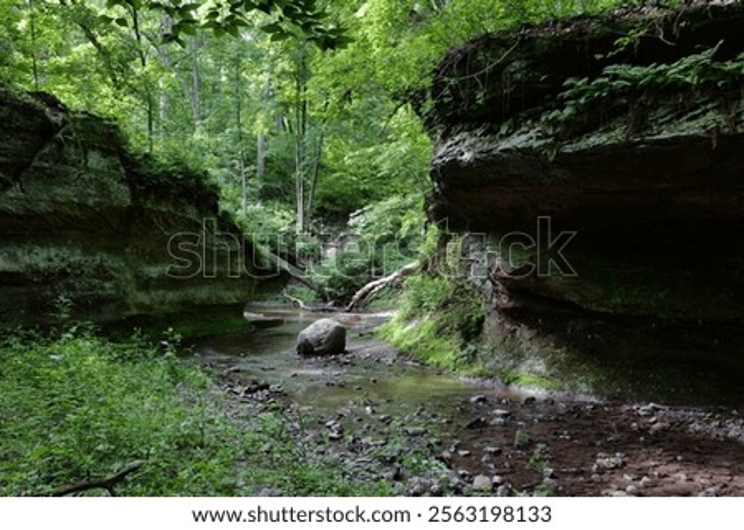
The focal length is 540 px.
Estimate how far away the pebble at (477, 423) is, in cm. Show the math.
Opposite edges: (465, 425), (486, 421)
True size ≈ 28.3 cm
Size in the image = √((486 - 465)² + (425 - 421)²) = 21 px
Distance = focal length × true size / size in the image = 540 × 28.3 / 21 = 727.7 cm
